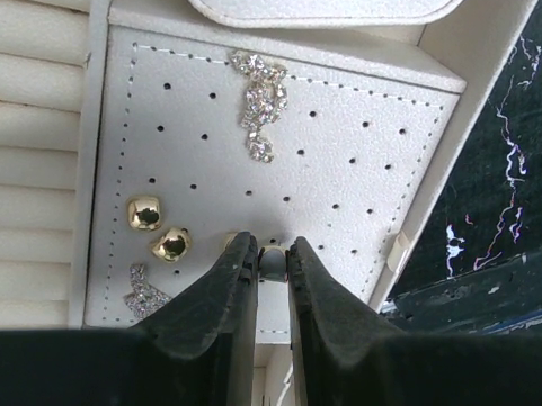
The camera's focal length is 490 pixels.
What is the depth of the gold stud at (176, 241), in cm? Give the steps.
True size ≈ 1.2 cm
Endpoints: (160, 258), (188, 230)
Size in pixels = √((188 - 160)² + (258 - 230)²) = 40 px
Depth = focal length × true size / size in pixels = 490 × 1.2 / 40 = 14.7 cm
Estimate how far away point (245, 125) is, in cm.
13.2
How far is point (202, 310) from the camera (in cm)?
8.5
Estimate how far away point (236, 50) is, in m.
0.122
